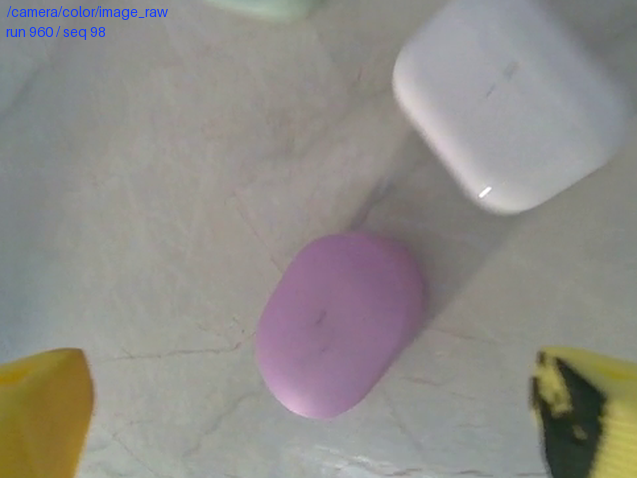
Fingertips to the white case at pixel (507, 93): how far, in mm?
85 mm

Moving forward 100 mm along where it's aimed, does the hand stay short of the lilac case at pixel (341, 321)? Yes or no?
no

